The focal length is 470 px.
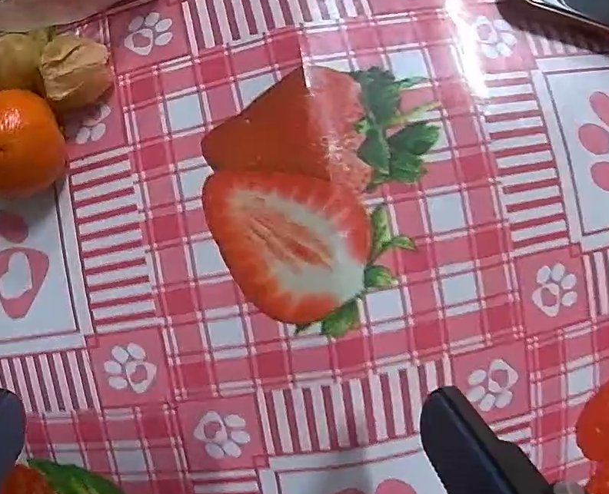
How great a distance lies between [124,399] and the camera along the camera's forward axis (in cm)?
15.6

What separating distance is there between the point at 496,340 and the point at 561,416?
0.144 ft

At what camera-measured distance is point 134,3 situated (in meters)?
0.158

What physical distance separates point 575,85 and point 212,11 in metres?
0.141

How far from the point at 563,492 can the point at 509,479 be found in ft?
0.039

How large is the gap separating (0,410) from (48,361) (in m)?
0.077

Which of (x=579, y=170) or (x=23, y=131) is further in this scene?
(x=579, y=170)

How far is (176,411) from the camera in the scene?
0.511 feet

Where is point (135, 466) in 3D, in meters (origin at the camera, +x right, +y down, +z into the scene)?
(-0.061, 0.083, 0.155)

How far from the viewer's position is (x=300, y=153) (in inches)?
6.11

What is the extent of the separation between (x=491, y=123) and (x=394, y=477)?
5.05 inches

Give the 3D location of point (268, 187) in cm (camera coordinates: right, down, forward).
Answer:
(-1.2, -2.0, 15.5)

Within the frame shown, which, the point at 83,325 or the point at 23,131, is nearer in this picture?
the point at 23,131

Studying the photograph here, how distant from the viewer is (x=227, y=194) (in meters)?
0.156

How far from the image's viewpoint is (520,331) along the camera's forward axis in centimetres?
15.3

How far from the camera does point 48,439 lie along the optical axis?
15.6 cm

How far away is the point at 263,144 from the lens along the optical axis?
0.156 metres

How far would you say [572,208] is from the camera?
0.154 metres

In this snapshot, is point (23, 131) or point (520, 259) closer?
point (23, 131)

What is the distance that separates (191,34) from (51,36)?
0.061m

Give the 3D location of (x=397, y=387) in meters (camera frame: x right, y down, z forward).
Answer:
(0.033, 0.047, 0.153)
